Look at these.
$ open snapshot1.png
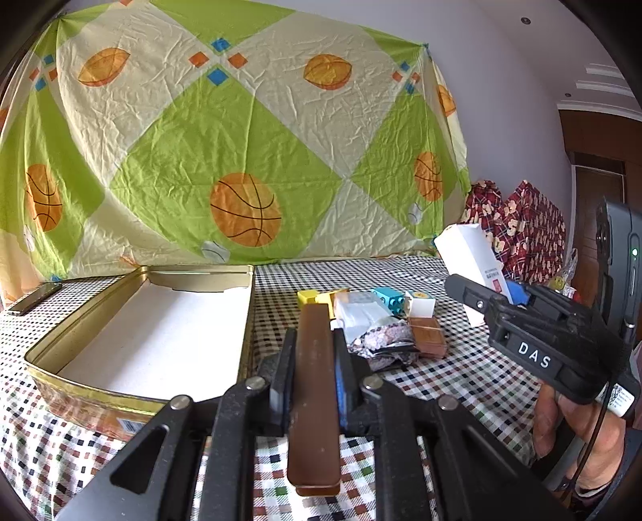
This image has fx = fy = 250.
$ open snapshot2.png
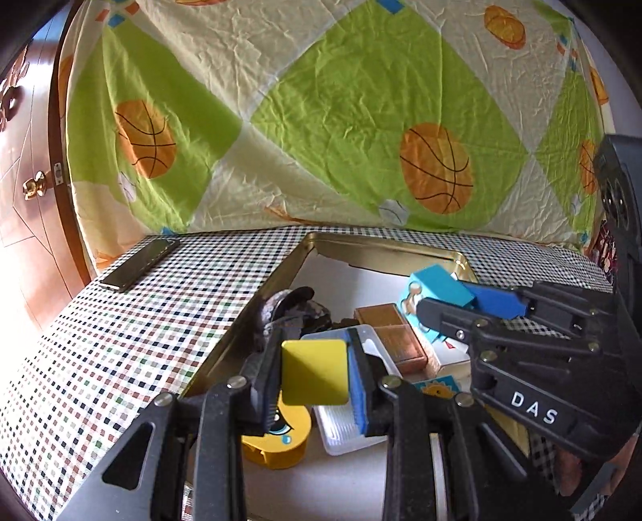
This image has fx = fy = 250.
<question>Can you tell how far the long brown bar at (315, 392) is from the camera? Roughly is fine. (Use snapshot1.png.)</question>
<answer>0.08 m</answer>
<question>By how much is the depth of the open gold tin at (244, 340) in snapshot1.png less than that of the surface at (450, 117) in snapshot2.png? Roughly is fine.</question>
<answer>0.13 m</answer>
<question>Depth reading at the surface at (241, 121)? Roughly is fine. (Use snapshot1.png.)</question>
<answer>0.43 m</answer>
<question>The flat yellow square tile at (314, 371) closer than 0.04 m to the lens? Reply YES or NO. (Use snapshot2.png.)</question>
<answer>NO</answer>
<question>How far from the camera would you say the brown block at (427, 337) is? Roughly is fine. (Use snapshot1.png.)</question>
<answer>0.24 m</answer>
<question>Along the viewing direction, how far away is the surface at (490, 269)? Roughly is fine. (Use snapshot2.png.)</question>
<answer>0.33 m</answer>
